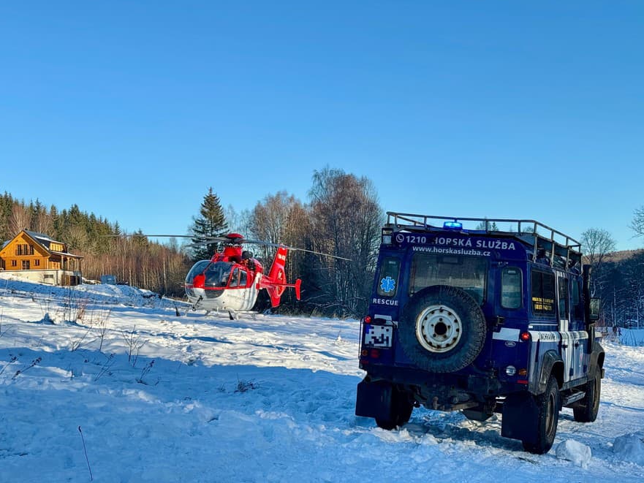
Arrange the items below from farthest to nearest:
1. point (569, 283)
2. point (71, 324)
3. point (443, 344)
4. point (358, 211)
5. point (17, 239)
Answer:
point (17, 239) > point (358, 211) > point (71, 324) > point (569, 283) > point (443, 344)

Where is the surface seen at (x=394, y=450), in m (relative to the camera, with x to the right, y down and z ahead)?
(0.82, 2.36, 6.33)

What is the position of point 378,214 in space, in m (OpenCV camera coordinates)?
(5.05, -2.42, 50.23)

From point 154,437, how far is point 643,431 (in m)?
7.20

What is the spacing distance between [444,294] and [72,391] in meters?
4.87

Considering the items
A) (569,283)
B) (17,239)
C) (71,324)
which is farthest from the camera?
(17,239)

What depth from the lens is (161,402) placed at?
25.0 feet

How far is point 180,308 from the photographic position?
25.4 metres

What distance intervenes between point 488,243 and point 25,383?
6.21 meters

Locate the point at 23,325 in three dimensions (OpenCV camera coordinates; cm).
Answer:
(-680, 192, 1279)

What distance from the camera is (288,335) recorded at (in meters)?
18.2

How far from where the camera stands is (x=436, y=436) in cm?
741

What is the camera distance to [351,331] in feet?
72.4

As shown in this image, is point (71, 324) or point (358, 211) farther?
point (358, 211)

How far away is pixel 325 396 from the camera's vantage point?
9510mm

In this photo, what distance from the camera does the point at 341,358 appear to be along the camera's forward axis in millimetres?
14370

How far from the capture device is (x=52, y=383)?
7.48 m

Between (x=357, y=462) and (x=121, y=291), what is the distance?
49.9 metres

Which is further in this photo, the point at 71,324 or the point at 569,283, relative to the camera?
the point at 71,324

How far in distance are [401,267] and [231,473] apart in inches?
137

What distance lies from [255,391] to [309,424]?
246 cm

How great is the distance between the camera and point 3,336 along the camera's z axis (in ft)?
35.5

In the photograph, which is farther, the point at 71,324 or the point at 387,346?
the point at 71,324
